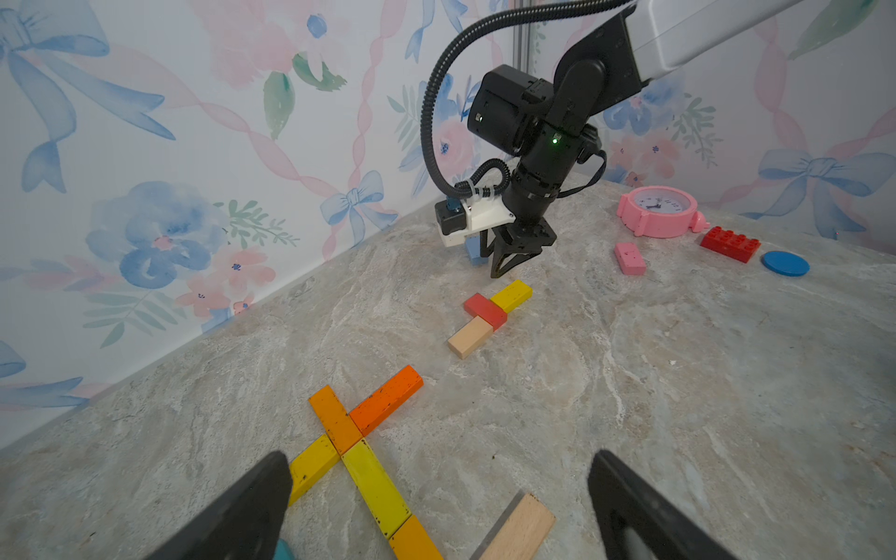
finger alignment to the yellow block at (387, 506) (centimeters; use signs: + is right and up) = (-5.1, -21.7)
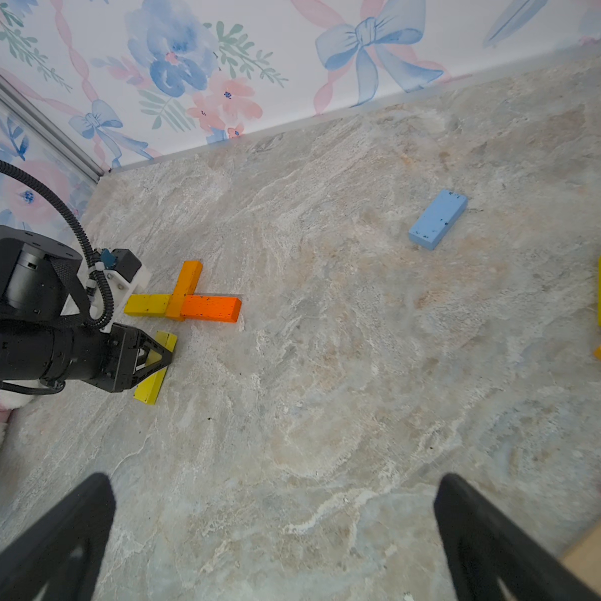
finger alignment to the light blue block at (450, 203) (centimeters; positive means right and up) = (18.5, 1.3)
